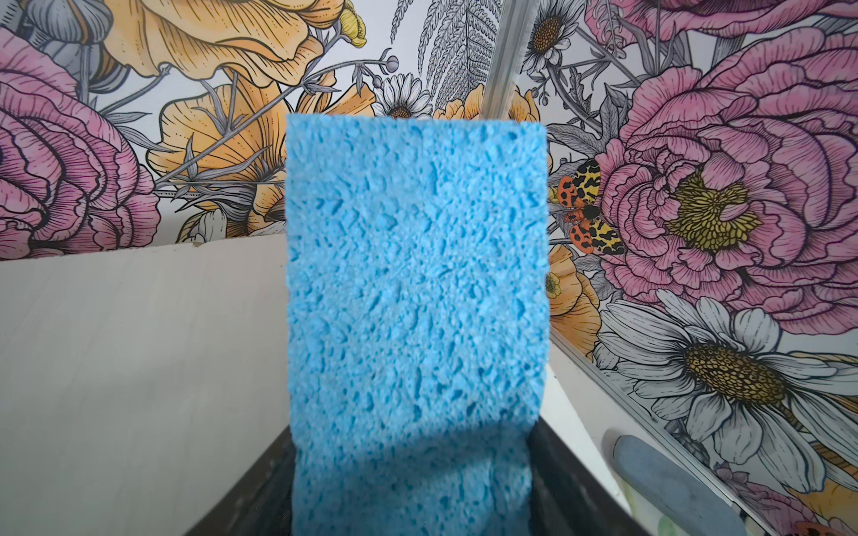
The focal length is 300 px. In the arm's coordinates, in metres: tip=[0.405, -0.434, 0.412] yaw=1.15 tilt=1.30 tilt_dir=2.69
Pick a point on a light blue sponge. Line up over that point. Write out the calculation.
Light blue sponge: pixel (415, 278)
Spot straight below the gripper: (416, 432)
Error right in the image ≈ -0.005 m
Error up in the image ≈ 0.018 m
Image right, in the arm's axes = (cos(yaw), sin(yaw)) = (cos(1.15), sin(1.15)) = (0.408, 0.913)
Image up, in the arm's axes = (-sin(yaw), cos(yaw)) = (-0.913, 0.408)
Move = error right × image right + error up × image up = -0.005 × (0.408, 0.913) + 0.018 × (-0.913, 0.408) = (-0.018, 0.003) m
New position = tip + move = (0.405, -0.434) + (-0.018, 0.003) = (0.387, -0.431) m
Distance to move = √((-0.018)² + 0.003²) = 0.018 m
Already lined up (within 0.02 m)? 0.018 < 0.02, so yes
